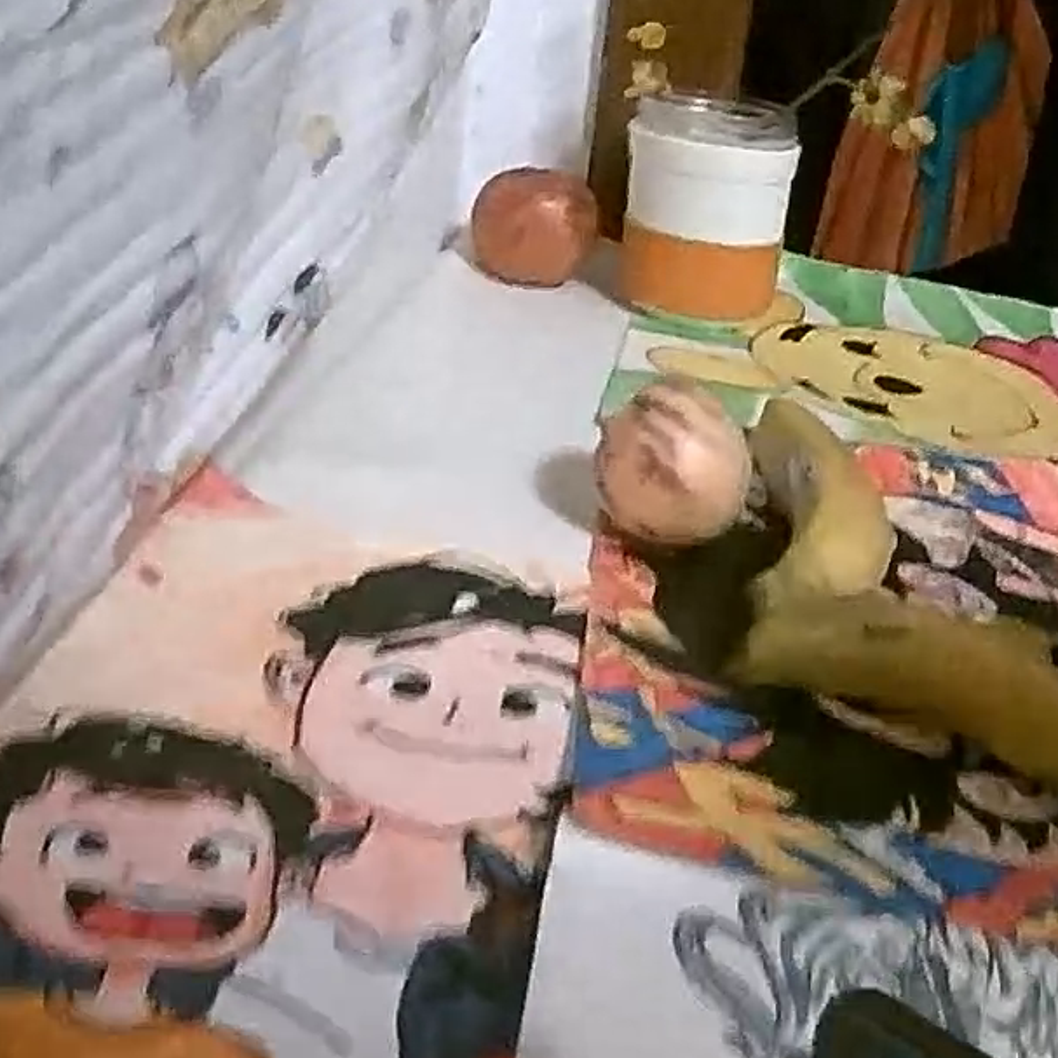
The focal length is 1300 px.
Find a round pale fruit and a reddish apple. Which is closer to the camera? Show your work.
Round pale fruit: pixel (673, 469), depth ≈ 38.3 cm
Reddish apple: pixel (535, 225), depth ≈ 61.4 cm
Compare the depths: 38.3 < 61.4
Closer to the camera: round pale fruit
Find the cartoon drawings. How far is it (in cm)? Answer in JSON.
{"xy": [128, 856], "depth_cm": 26.7}
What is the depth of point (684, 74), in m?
0.619
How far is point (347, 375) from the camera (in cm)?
50.2
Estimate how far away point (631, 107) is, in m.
0.639
